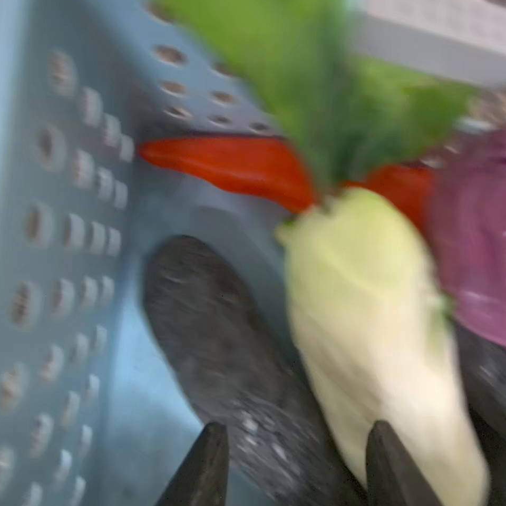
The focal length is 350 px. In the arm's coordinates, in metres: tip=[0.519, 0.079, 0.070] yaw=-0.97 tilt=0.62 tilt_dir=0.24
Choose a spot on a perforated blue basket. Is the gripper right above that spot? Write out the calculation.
Perforated blue basket: at (55, 430)
Going straight down, the gripper lands at: (277, 421)
Offset right in the picture ≈ -0.063 m
Offset up in the picture ≈ 0.003 m
Picture right, in the arm's axes = (cos(yaw), sin(yaw)) = (cos(-0.97), sin(-0.97)) = (0.565, -0.825)
Picture up, in the arm's axes = (-sin(yaw), cos(yaw)) = (0.825, 0.565)
Move = offset right * picture right + offset up * picture up = -0.063 * (0.565, -0.825) + 0.003 * (0.825, 0.565) = (-0.033, 0.054) m
New position = tip + move = (0.519, 0.079) + (-0.033, 0.054) = (0.486, 0.133) m
Distance to move = sqrt((-0.033)^2 + 0.054^2) = 0.063 m
Lined up (within 0.02 m)? 0.063 >= 0.02, so no
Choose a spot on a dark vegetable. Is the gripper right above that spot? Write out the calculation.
Dark vegetable: at (242, 386)
Going straight down, the gripper lands at: (277, 421)
Offset right in the picture ≈ -0.012 m
Offset up in the picture ≈ 0.012 m
Picture right, in the arm's axes = (cos(yaw), sin(yaw)) = (cos(-0.97), sin(-0.97)) = (0.565, -0.825)
Picture up, in the arm's axes = (-sin(yaw), cos(yaw)) = (0.825, 0.565)
Move = offset right * picture right + offset up * picture up = -0.012 * (0.565, -0.825) + 0.012 * (0.825, 0.565) = (0.003, 0.017) m
New position = tip + move = (0.519, 0.079) + (0.003, 0.017) = (0.522, 0.096) m
Distance to move = sqrt(0.003^2 + 0.017^2) = 0.017 m
Lined up (within 0.02 m)? 0.017 < 0.02, so yes
